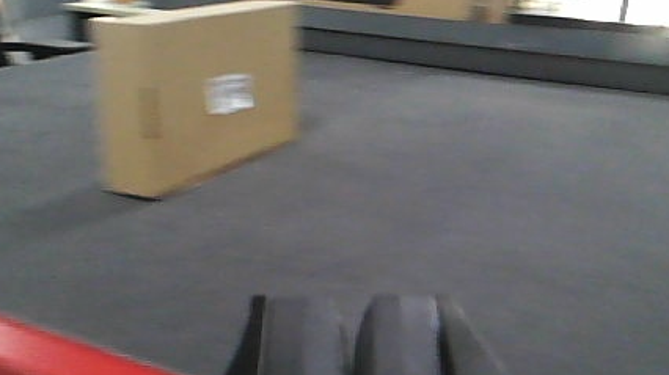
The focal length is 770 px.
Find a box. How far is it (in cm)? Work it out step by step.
Pixel: (197, 82)
Opposite edges: (192, 8), (207, 178)
Size in the image = √((207 - 192)² + (178 - 8)²) = 171 px
Actual size ≈ 14.8 cm
Depth = focal length × actual size / size in the image = 770 × 14.8 / 171 = 66.6 cm
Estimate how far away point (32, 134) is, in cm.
78.6
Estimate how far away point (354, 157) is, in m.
0.75
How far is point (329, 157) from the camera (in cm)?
74.7
